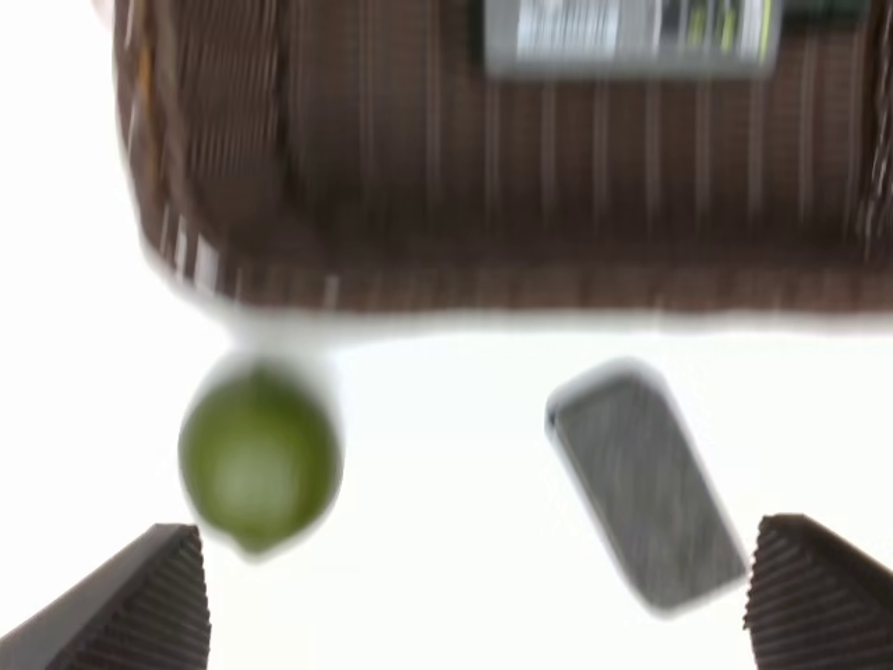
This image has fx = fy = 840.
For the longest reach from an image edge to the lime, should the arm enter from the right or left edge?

Right.

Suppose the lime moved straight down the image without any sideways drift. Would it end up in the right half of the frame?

No.

